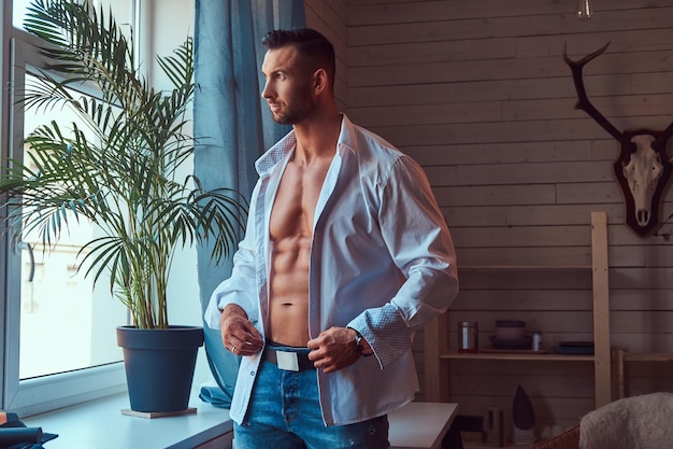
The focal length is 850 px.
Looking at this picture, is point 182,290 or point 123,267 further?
point 182,290

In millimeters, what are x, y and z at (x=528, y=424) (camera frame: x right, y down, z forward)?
(848, 884, 3744)

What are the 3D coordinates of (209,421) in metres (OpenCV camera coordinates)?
(-0.35, 0.53, 2.30)

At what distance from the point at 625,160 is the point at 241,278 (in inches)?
101

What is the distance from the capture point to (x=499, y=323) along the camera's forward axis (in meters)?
3.81

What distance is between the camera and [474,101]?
4047 millimetres

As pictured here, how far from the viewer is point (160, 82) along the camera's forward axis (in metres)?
2.86

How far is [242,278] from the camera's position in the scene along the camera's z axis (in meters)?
1.76

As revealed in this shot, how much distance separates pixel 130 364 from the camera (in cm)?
223

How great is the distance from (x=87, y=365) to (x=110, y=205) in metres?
0.54

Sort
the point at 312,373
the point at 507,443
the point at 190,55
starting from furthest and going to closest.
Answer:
the point at 507,443, the point at 190,55, the point at 312,373

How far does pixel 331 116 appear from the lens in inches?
66.8

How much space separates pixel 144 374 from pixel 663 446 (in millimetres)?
1705

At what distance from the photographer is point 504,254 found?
157 inches

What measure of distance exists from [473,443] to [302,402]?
2459mm

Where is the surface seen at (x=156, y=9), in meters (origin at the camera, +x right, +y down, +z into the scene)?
(-0.61, -0.73, 2.88)

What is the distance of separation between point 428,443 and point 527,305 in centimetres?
164

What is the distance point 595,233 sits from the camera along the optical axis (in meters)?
3.60

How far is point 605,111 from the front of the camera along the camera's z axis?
389 cm

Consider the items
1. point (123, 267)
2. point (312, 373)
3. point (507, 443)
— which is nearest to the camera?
point (312, 373)

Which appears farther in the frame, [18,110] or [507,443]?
[507,443]

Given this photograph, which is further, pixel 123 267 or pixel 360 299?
pixel 123 267

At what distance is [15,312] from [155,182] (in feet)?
1.58
